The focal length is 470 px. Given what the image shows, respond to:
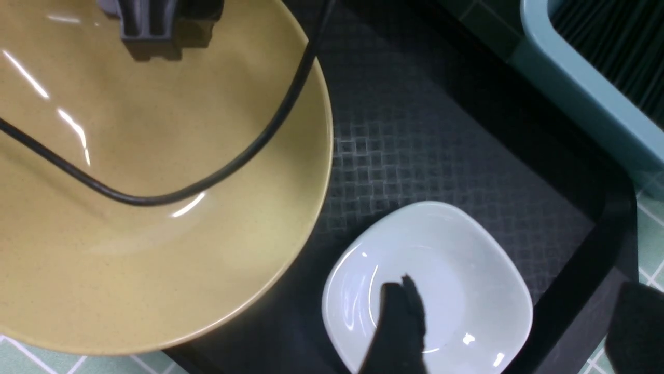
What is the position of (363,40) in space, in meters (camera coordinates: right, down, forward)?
(0.016, -0.114, 0.347)

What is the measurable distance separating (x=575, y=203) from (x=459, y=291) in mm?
116

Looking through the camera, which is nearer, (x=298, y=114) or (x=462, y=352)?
(x=298, y=114)

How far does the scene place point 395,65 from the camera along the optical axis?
349 mm

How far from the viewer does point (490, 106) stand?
35.6 centimetres

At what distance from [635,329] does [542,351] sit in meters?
0.249

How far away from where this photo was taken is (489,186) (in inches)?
13.90

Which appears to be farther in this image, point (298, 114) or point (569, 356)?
point (569, 356)

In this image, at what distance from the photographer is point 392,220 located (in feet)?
1.023

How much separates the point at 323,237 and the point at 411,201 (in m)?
0.070

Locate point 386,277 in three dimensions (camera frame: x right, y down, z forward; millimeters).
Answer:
(31, 57, 329)

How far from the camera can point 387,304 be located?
99mm

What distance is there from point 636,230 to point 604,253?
0.032m

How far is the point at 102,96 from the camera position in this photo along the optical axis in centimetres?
31.3

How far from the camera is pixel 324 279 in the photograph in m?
0.332

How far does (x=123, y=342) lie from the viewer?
233 mm

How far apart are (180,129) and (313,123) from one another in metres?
0.108

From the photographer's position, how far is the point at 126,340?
23.4 cm

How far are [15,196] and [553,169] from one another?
0.359 m

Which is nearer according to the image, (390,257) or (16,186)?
(16,186)

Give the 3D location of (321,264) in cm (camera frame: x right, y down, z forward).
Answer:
(-1.4, 4.9, 33.3)
